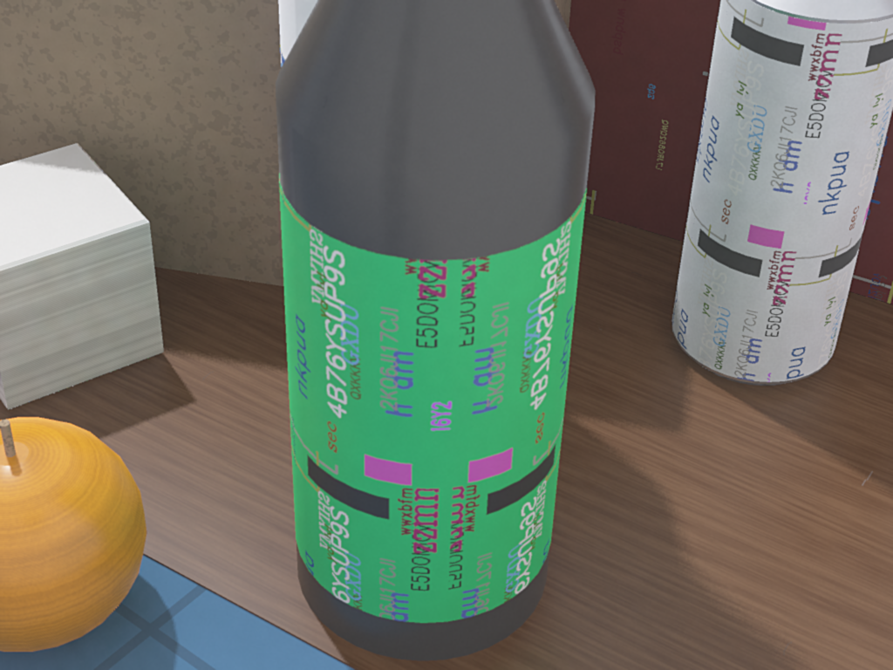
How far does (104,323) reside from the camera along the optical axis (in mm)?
473

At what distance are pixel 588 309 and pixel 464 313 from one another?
194mm

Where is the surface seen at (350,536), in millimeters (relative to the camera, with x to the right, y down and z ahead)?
(-24, 49, 378)

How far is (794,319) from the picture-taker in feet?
1.540

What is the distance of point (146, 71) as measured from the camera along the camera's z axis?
0.482 m

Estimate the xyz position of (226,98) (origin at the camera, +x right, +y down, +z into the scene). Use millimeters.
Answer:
(-69, -74, 482)

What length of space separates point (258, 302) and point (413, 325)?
0.194 m

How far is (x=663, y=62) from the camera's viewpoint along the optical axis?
514 millimetres

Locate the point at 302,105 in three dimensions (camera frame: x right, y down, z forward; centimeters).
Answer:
(-3.0, -4.7, 31.7)

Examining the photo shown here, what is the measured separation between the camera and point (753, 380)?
484 mm

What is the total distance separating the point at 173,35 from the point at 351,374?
0.569 ft

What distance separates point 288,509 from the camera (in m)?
0.442

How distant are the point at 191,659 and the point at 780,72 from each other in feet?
0.727

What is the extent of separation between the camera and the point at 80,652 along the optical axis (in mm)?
400

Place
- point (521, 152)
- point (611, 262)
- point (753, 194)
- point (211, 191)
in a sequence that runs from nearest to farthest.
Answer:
point (521, 152), point (753, 194), point (211, 191), point (611, 262)

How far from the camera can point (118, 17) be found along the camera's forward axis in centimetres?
47.2

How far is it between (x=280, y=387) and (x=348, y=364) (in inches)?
5.61

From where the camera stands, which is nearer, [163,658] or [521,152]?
[521,152]

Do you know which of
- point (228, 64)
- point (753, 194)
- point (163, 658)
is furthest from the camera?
point (228, 64)

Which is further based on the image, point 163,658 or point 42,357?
point 42,357

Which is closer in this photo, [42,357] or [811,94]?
[811,94]

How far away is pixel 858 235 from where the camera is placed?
464 millimetres

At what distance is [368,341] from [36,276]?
0.502 ft
